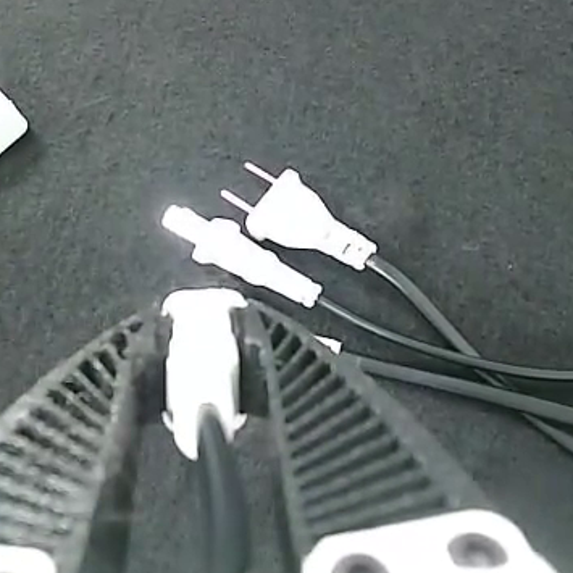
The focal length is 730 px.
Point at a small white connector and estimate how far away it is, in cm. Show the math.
Position in the image: (291, 217)
Endpoints: (278, 245), (320, 199)
Size in the image = sqrt((320 - 278)^2 + (245 - 199)^2) = 62 px
Real size ≈ 1.9 cm
Depth = focal length * real size / size in the image = 730 * 1.9 / 62 = 22.4 cm
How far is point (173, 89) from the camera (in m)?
0.256
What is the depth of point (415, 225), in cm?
22.9
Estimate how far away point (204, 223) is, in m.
0.230
